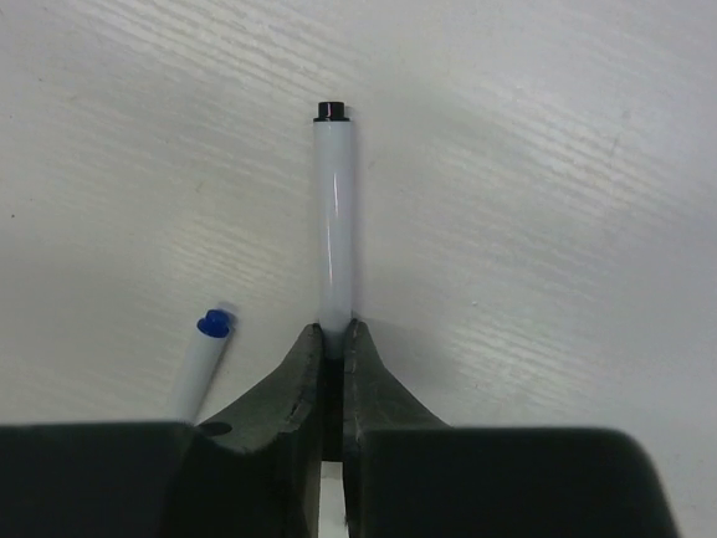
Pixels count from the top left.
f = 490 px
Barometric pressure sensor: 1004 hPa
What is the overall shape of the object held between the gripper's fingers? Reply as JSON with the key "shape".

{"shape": "long thin cylinder"}

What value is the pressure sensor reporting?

The pressure sensor reports 1004 hPa.

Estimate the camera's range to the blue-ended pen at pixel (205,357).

Around 150 millimeters.

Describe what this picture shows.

A dark two-fingered gripper is closed around a white marker with a black end, while another white marker with a blue end lies nearby on a pale surface.

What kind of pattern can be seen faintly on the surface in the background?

Faint wood-grain-like streaks

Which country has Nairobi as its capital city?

Kenya

